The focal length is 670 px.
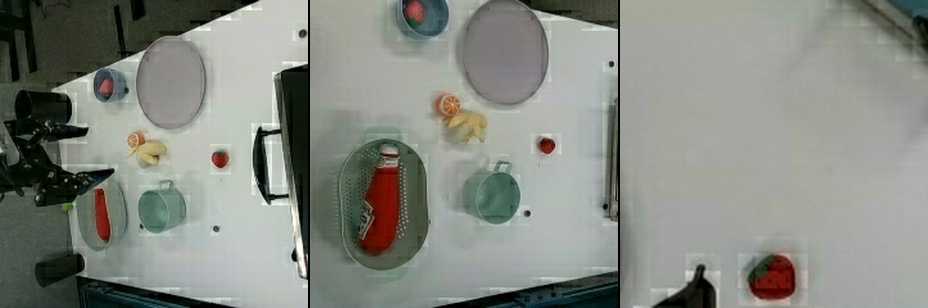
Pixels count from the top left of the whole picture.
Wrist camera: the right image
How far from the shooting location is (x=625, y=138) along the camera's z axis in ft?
1.962

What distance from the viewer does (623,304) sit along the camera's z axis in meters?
0.584

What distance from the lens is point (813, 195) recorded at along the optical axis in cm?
60.5

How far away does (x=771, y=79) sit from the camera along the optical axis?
0.612 meters

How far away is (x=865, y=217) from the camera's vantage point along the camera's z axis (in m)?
0.608

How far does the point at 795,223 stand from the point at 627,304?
0.542 feet

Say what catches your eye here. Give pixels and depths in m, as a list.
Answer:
- small strawberry [771, 276]: 0.585 m

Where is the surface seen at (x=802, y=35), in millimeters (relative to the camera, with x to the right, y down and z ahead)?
(26, -107, 617)

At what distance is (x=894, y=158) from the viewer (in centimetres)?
61.3

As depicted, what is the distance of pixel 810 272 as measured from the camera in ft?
1.971

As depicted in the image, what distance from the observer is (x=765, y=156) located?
0.606 metres

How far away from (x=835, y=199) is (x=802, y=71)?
12.0 centimetres

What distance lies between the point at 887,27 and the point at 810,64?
0.255 ft

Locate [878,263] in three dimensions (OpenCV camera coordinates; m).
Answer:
(0.094, 0.098, 0.606)

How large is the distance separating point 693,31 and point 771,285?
0.237 m
